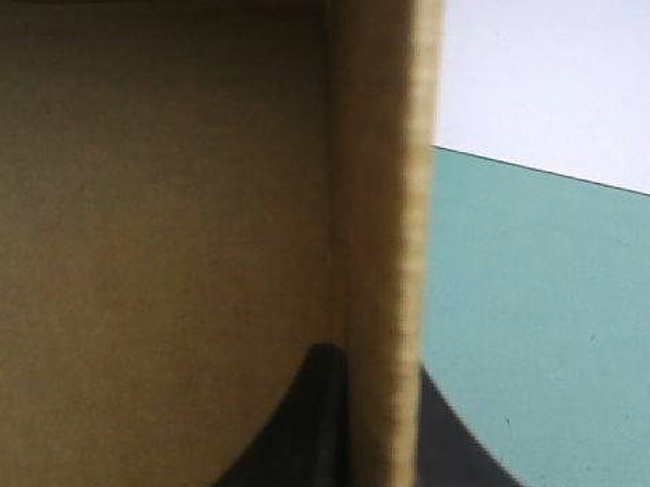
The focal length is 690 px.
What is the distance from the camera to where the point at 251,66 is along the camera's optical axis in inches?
6.99

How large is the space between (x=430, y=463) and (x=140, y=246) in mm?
118

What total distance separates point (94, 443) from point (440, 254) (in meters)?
0.366

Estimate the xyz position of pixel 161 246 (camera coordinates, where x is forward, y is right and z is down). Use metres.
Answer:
(0.180, -0.042, 0.001)

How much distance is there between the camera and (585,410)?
0.449 m

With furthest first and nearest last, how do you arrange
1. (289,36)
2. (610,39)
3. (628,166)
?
(610,39) → (628,166) → (289,36)

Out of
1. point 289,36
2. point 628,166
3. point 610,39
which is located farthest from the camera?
point 610,39

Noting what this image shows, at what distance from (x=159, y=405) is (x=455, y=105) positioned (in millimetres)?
596

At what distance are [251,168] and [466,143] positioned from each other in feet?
1.750

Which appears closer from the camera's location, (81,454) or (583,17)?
(81,454)

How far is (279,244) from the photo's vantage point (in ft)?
0.587

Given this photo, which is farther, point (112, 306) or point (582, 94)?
point (582, 94)

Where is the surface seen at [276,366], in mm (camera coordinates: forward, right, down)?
(181, -12, 32)

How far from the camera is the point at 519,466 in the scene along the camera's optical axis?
0.429 m

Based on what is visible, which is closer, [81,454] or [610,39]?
[81,454]

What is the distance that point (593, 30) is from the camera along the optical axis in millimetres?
798

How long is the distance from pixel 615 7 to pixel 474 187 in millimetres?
429

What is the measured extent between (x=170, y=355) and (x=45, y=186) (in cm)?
5.4

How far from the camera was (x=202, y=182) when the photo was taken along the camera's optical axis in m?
0.179

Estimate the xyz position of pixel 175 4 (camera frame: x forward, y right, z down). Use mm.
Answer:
(177, -39, -61)

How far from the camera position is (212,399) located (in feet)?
0.598

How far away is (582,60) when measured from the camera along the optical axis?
0.762m

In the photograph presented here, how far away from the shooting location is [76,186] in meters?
0.180
